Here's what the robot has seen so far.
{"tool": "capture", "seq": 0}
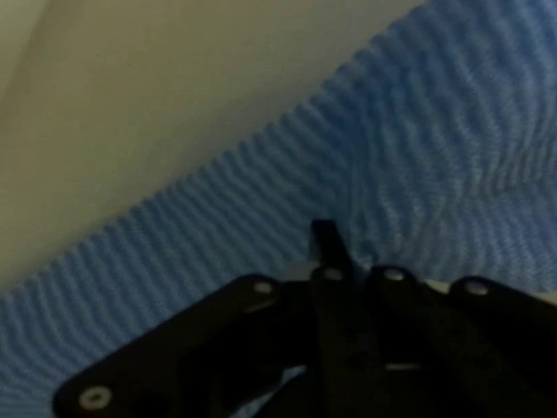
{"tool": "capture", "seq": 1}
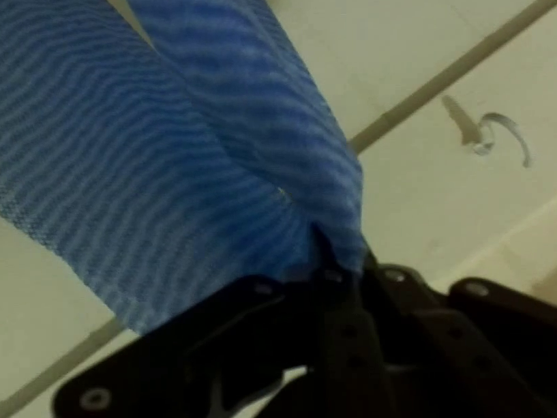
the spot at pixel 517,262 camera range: 317mm
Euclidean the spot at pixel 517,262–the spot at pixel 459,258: 38mm
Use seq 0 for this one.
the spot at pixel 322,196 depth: 166mm
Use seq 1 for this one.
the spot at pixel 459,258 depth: 308mm
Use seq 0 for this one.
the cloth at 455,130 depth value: 148mm
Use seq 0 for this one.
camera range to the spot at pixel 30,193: 178mm
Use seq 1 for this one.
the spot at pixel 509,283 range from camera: 316mm
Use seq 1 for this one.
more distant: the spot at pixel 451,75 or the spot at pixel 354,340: the spot at pixel 451,75
